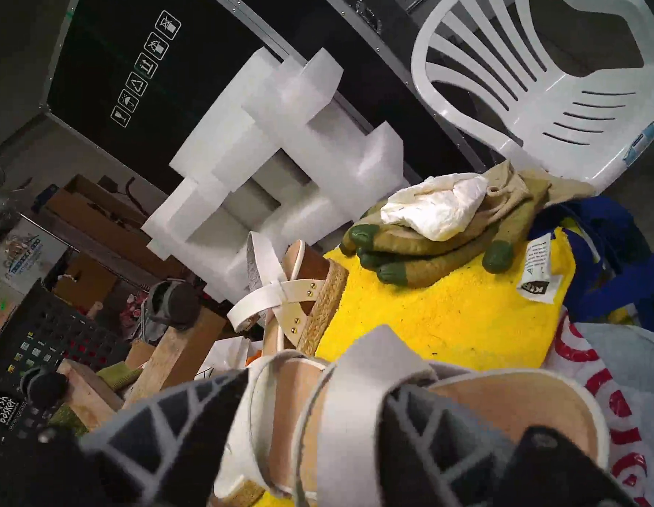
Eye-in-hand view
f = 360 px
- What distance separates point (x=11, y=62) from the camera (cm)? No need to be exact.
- It's about 243 centimeters away.
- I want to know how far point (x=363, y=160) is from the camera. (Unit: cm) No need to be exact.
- It's roughly 94 centimeters from the lens.
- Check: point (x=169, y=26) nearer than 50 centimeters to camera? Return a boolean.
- false
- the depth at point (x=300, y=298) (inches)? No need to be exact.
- About 13 inches.
